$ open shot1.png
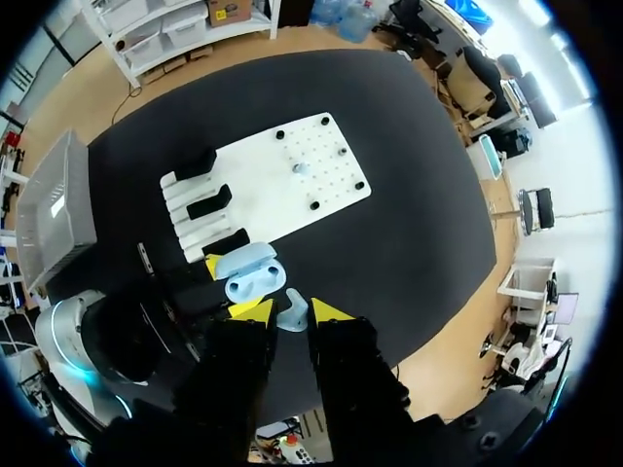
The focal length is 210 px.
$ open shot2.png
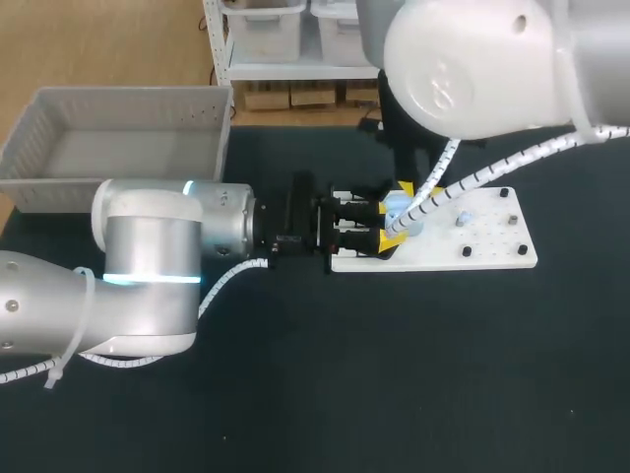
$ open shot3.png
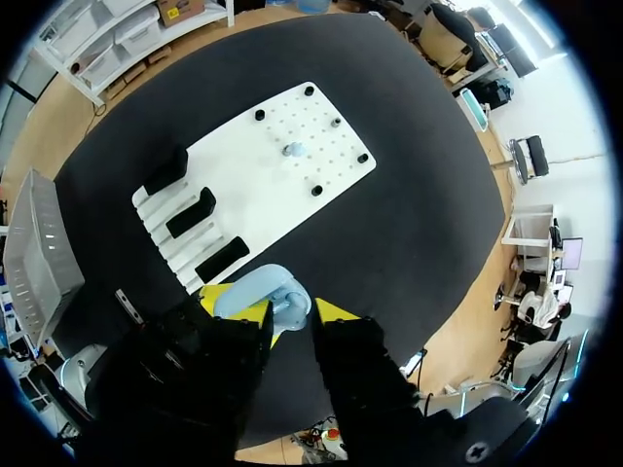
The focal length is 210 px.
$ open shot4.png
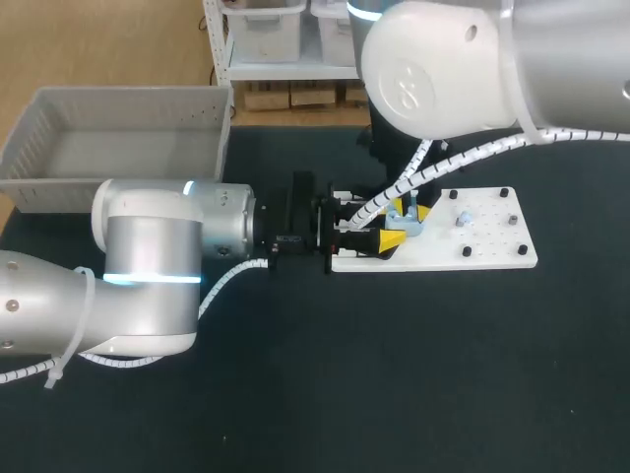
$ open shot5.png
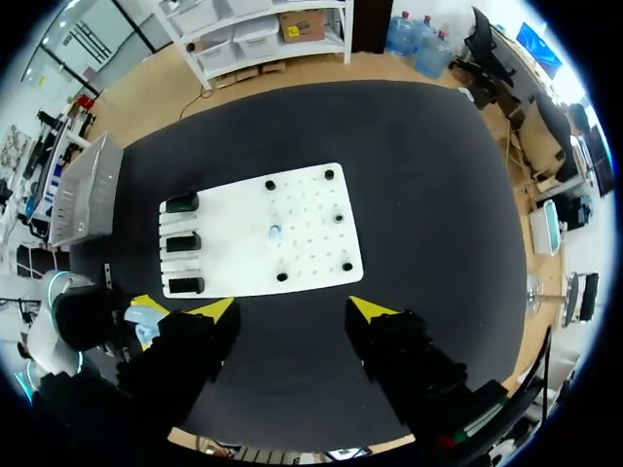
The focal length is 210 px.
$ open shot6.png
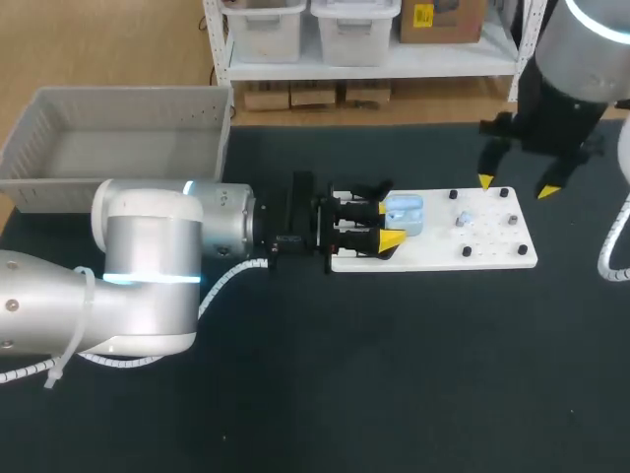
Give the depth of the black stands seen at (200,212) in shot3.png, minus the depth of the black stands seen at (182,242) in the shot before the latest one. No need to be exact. -51 millimeters
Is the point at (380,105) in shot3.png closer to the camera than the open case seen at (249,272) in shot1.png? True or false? False
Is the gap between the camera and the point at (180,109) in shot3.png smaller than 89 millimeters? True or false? False
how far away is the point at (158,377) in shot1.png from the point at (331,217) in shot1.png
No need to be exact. 432 millimeters
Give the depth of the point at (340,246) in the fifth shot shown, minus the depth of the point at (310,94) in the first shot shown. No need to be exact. -60 millimeters
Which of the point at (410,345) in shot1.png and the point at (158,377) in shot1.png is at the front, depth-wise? The point at (158,377) in shot1.png
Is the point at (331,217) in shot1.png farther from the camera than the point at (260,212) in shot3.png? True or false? True
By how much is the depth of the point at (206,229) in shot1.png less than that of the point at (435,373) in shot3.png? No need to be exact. 725 millimeters
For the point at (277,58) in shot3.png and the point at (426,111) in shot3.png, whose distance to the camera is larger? The point at (426,111) in shot3.png
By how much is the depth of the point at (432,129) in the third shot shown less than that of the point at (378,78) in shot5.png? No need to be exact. 862 millimeters
